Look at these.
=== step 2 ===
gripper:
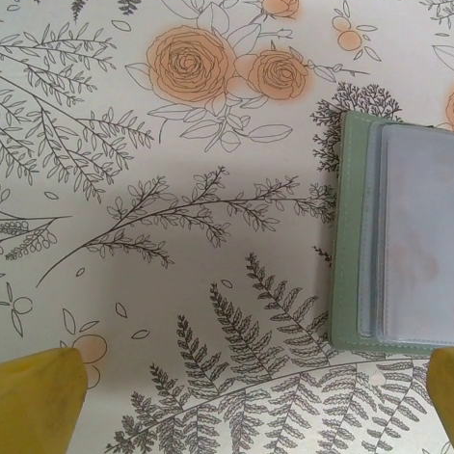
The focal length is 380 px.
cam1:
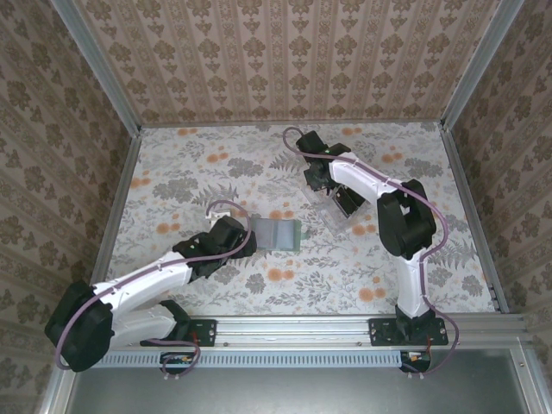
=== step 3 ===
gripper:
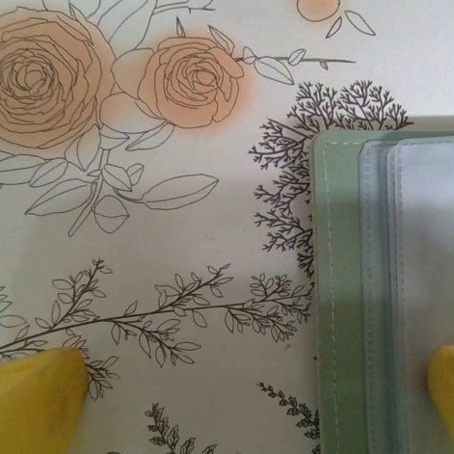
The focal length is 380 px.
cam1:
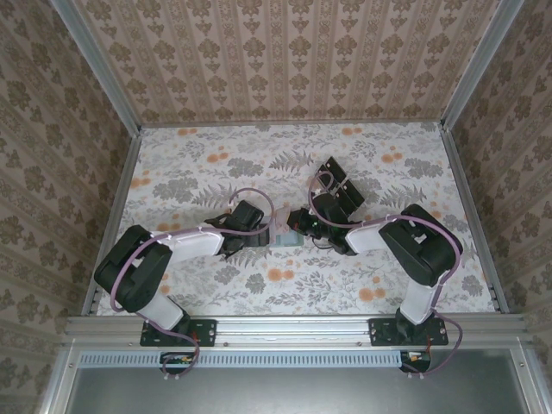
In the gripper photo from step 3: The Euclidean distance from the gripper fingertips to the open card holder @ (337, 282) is 26 millimetres.
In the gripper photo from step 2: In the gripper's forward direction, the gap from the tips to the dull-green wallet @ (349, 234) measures 73 millimetres.
